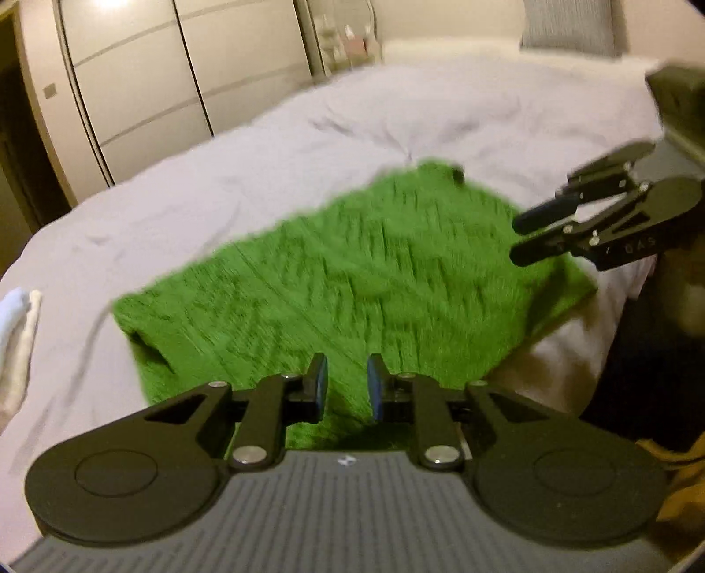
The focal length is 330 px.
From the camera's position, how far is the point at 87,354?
0.921ft

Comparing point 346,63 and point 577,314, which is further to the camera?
point 346,63

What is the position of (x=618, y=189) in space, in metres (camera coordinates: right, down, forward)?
(0.229, -0.075, 0.196)

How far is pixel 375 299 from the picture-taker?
0.762 feet

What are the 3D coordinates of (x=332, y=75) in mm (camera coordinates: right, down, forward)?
(-105, -1438, 1992)

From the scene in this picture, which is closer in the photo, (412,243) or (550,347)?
(550,347)

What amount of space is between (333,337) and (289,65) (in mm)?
2321

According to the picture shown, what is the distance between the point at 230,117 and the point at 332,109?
4.555 ft

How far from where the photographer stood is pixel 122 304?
0.261 meters

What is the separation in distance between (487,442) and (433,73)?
3.325ft

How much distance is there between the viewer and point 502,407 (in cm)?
7.9

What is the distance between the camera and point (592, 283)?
0.725ft

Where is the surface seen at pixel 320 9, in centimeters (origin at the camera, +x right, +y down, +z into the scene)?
(-19.4, -192.6, 173.1)

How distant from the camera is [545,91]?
2.118ft

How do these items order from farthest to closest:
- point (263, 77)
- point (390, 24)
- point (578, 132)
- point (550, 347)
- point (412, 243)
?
point (263, 77) → point (390, 24) → point (578, 132) → point (412, 243) → point (550, 347)

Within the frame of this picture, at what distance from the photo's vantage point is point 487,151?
0.507m

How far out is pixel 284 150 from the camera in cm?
71.3

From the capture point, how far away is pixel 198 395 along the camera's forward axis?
0.082m

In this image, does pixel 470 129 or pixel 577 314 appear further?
pixel 470 129

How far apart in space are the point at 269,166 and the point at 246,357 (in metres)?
0.533

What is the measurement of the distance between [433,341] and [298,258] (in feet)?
0.445

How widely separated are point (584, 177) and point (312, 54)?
7.776 ft

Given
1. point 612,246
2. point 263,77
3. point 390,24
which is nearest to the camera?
point 612,246
